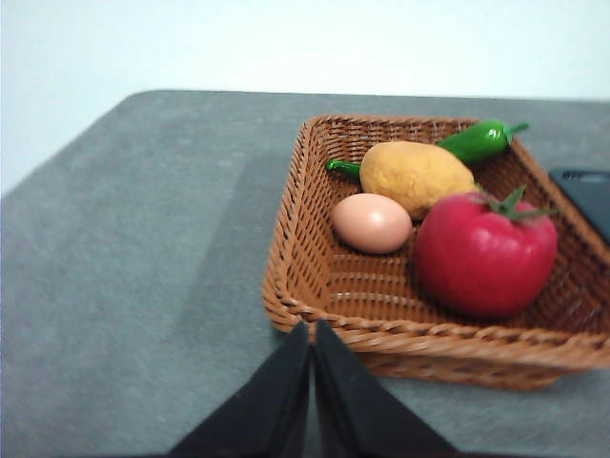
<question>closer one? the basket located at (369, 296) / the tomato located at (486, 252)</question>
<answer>tomato</answer>
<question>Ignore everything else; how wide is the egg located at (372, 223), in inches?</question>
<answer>2.3</answer>
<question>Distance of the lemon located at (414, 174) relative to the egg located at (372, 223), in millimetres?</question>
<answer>60</answer>
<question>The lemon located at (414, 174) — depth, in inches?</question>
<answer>13.2</answer>
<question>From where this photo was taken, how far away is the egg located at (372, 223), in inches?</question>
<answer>12.1</answer>
